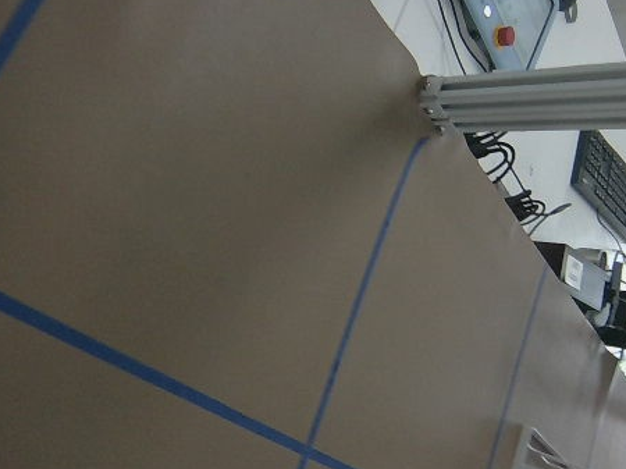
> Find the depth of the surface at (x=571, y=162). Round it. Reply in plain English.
From the viewpoint of this photo, the surface at (x=571, y=162) is 132 centimetres away.
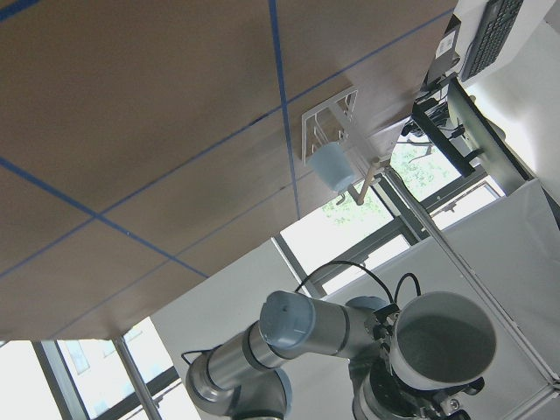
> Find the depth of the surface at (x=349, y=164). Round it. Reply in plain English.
From the viewpoint of this photo, the surface at (x=349, y=164) is 83 centimetres away.
